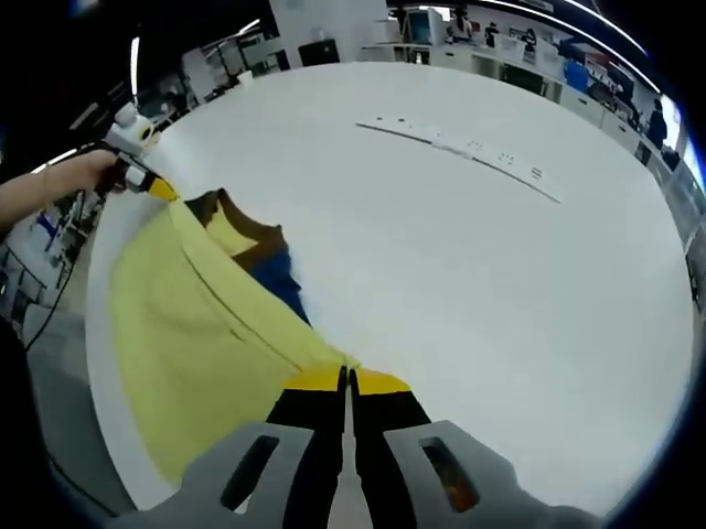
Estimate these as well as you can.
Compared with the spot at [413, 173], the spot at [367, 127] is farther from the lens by 75 mm.
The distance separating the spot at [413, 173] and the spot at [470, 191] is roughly 60 mm.
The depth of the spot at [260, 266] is 173 mm.
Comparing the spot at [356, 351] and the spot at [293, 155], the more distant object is the spot at [293, 155].
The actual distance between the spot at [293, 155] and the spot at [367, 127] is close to 112 mm.
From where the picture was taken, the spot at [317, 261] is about 175 mm away.
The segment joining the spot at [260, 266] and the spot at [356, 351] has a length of 97 mm.
